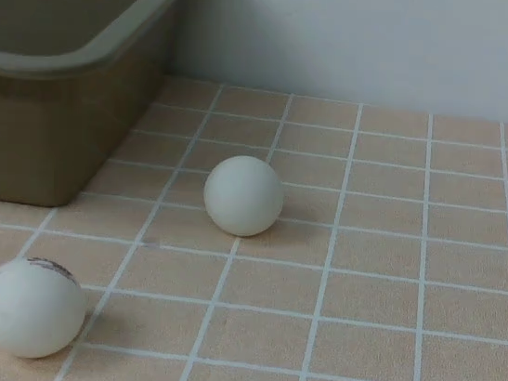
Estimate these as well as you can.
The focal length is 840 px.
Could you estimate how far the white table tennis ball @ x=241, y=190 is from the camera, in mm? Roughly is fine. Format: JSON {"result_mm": 414}
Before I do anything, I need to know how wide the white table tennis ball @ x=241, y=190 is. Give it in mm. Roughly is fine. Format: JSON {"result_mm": 39}
